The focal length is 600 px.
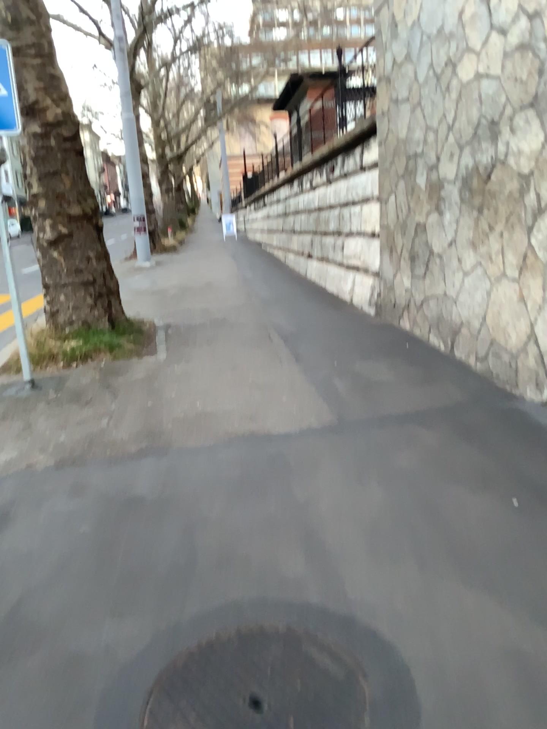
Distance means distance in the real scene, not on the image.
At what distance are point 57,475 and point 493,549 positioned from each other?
2558 mm

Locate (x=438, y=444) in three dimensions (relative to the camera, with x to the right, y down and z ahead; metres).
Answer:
(1.01, 0.54, 3.65)

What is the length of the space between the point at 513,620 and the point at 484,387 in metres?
2.68

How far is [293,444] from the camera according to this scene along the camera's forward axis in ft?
12.7

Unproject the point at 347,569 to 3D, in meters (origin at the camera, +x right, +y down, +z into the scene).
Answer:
(0.31, 0.88, 2.48)

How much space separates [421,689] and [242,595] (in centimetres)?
79

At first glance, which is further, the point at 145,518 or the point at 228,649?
the point at 145,518

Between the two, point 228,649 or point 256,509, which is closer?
point 228,649

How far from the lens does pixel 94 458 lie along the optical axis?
3949 mm

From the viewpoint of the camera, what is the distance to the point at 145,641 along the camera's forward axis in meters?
2.16

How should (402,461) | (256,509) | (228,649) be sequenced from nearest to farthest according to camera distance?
(228,649), (256,509), (402,461)

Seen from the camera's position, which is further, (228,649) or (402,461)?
(402,461)

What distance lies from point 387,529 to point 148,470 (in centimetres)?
159

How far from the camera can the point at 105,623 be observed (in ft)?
7.46

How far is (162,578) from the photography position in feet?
8.32

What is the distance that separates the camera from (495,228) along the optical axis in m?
4.29

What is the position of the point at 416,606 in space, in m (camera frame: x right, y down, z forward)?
(0.53, 0.93, 2.22)

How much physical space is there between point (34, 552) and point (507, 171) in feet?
12.4

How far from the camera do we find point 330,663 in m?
1.98

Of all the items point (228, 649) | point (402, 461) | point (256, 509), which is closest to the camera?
point (228, 649)

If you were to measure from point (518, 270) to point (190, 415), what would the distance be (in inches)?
103

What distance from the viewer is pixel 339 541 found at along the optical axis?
269cm

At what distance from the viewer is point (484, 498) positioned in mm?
2965
